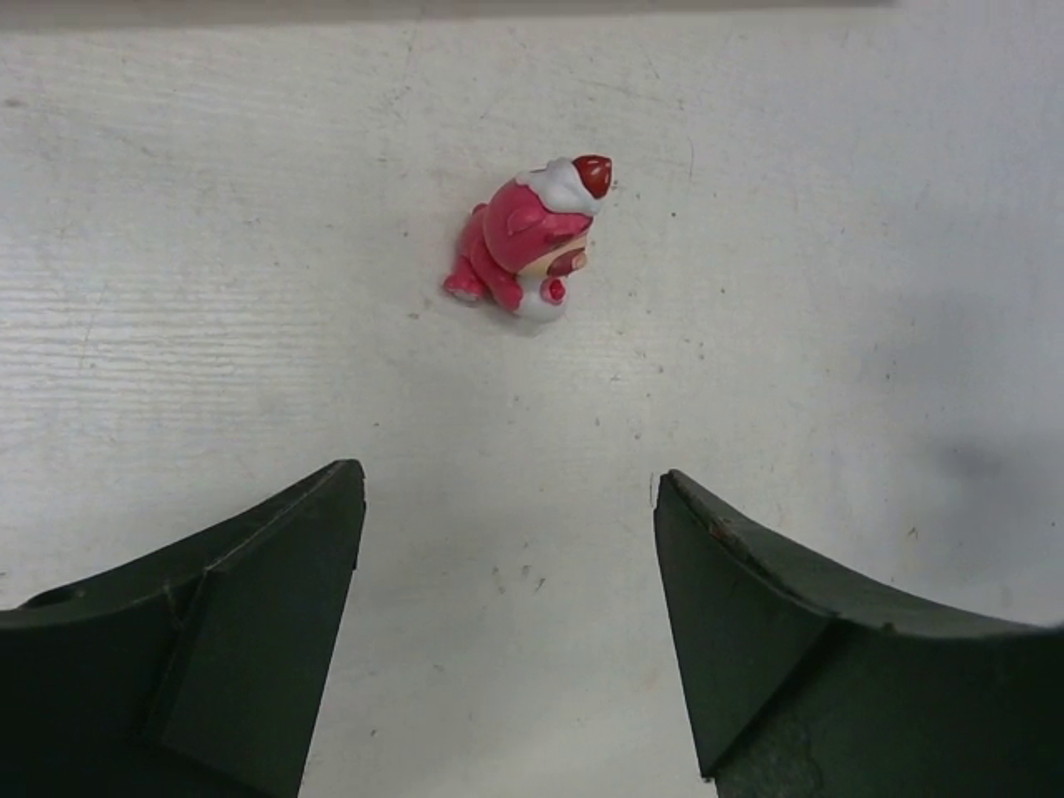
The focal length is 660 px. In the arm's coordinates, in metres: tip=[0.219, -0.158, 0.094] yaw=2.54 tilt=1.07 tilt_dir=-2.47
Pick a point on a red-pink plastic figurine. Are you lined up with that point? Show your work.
Red-pink plastic figurine: at (522, 241)
Where the gripper would land if lowered vertically: (400, 478)
Offset right in the image ≈ 0.021 m
Offset up in the image ≈ 0.072 m
Image right, in the arm's axes = (cos(yaw), sin(yaw)) = (cos(2.54), sin(2.54)) = (-0.824, 0.566)
Image up, in the arm's axes = (-sin(yaw), cos(yaw)) = (-0.566, -0.824)
Move = offset right × image right + offset up × image up = 0.021 × (-0.824, 0.566) + 0.072 × (-0.566, -0.824) = (-0.058, -0.047) m
Target = tip + move = (0.219, -0.158) + (-0.058, -0.047) = (0.161, -0.205) m
Distance to move = √((-0.058)² + (-0.047)²) = 0.075 m
Lined up (within 0.02 m)? 0.075 ≥ 0.02, so no
